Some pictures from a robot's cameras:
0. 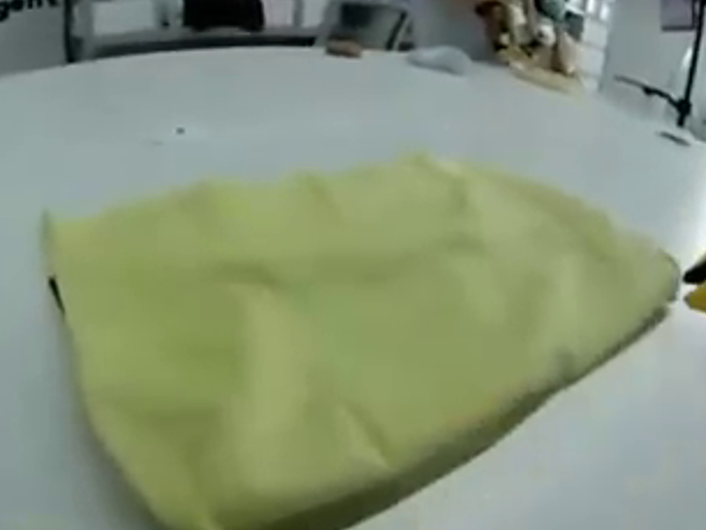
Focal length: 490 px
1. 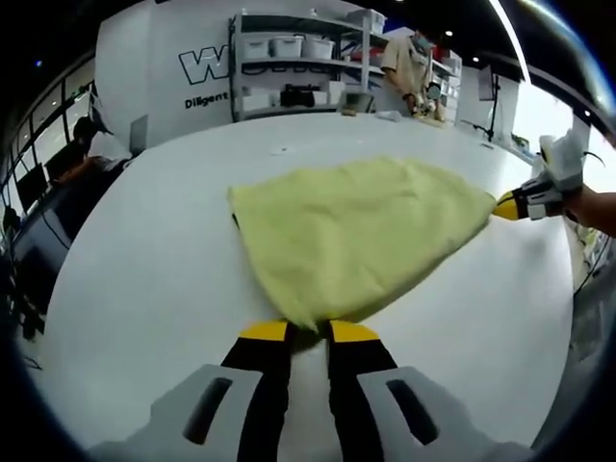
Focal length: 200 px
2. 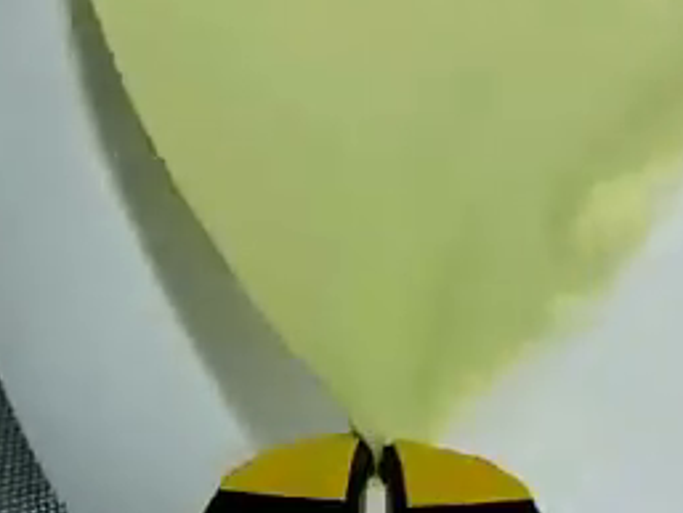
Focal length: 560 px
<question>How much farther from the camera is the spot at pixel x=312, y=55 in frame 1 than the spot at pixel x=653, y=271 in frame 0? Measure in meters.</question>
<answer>1.244 meters</answer>
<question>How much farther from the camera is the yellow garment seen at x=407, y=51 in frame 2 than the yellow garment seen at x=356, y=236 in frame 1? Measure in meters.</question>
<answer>0.037 meters</answer>
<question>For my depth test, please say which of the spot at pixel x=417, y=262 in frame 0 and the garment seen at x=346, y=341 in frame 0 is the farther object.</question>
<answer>the spot at pixel x=417, y=262 in frame 0</answer>
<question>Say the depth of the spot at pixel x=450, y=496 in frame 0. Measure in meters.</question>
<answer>approximately 0.141 meters</answer>
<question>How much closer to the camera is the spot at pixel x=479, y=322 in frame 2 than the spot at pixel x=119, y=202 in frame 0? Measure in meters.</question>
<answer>0.095 meters</answer>
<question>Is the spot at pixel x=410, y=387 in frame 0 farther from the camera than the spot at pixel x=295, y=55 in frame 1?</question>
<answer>no</answer>
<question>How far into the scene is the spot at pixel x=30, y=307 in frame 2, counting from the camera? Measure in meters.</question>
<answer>approximately 0.183 meters</answer>
